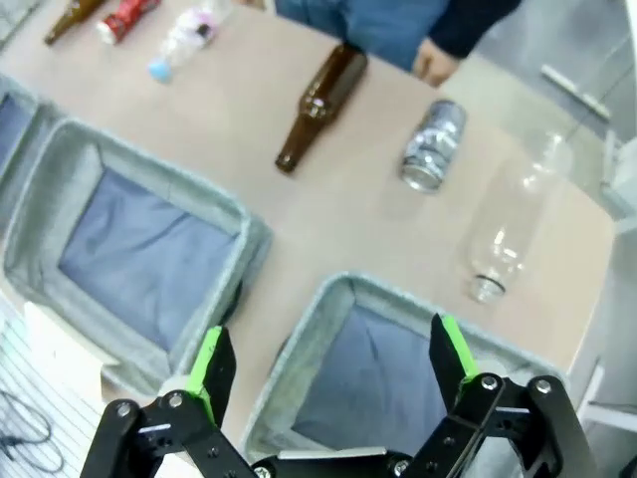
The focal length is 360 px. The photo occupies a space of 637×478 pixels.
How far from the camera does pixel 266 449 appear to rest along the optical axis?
0.345 metres

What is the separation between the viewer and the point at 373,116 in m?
0.462

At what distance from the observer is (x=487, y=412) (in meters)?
0.085

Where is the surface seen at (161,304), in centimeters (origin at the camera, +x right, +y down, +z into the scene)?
(-18.7, 6.9, 40.4)

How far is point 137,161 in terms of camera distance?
1.250 ft

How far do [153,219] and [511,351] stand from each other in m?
0.429

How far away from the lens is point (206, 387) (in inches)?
4.41

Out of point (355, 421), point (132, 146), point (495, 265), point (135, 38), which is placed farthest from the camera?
point (135, 38)

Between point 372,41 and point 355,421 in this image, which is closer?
point 355,421

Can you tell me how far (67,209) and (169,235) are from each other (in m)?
0.161

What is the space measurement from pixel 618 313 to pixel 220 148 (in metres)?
1.759

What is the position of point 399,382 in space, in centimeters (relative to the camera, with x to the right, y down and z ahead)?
(9.3, 15.7, 39.2)

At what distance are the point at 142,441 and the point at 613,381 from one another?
72.89 inches

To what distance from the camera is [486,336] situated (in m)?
0.306

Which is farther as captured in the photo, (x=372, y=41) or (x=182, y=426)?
(x=372, y=41)

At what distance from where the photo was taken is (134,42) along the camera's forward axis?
49.0 centimetres

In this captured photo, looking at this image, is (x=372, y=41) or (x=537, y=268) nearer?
(x=537, y=268)

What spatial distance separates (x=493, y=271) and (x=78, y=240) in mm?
547

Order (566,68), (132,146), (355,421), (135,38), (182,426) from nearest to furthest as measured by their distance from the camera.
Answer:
(182,426) → (132,146) → (355,421) → (135,38) → (566,68)

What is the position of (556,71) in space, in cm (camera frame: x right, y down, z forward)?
(130.7, -95.8, 152.2)

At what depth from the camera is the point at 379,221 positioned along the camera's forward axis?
1.427 feet

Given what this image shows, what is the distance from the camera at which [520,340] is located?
41.0 centimetres

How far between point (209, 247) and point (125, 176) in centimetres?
15.7
